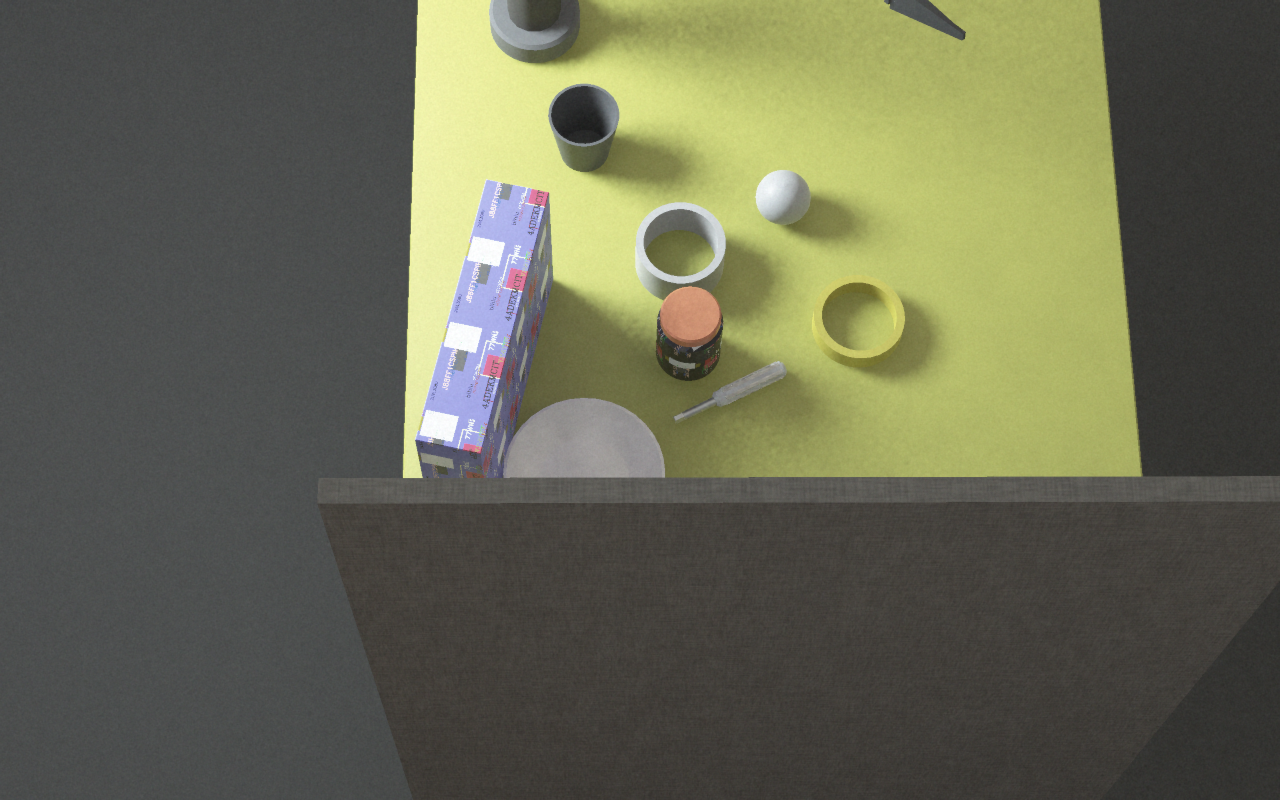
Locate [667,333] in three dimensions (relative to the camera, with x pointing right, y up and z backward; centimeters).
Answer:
(2.7, 6.5, -239.5)

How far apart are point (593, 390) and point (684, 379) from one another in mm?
93

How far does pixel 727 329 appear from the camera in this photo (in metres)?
2.501

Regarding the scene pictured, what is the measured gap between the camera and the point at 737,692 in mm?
2287

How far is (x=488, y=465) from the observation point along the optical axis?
230.9 centimetres

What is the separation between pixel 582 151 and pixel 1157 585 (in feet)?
2.661

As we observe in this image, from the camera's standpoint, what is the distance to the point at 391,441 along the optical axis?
11.335 feet

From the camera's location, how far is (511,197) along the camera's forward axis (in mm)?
2336

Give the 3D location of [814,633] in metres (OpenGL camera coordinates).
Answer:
(0.151, -0.202, -2.113)

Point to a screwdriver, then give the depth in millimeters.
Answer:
(737,389), 2458 millimeters

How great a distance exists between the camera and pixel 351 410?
347.2 cm

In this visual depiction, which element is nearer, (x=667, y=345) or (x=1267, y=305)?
(x=667, y=345)

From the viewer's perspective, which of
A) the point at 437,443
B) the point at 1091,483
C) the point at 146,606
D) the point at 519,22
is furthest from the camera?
the point at 146,606

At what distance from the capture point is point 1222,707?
332.3 centimetres

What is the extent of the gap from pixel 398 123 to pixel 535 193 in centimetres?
135.2

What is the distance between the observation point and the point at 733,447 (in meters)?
2.452

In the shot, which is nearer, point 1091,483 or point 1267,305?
point 1091,483

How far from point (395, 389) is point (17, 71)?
2.556 ft
